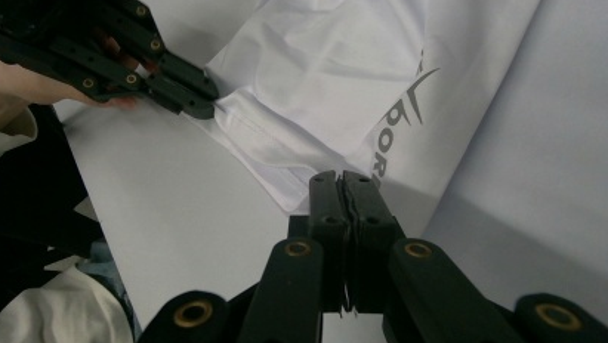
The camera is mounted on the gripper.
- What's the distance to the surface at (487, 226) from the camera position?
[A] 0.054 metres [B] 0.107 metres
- [B] 0.107 metres
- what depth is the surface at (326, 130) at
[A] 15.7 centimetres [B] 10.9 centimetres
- [A] 15.7 centimetres
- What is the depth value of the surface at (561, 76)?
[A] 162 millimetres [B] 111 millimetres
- [B] 111 millimetres
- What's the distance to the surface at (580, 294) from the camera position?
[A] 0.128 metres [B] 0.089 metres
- [B] 0.089 metres
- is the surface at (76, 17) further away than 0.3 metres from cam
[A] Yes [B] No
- [B] No
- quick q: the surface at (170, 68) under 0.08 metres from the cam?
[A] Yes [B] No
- [B] No
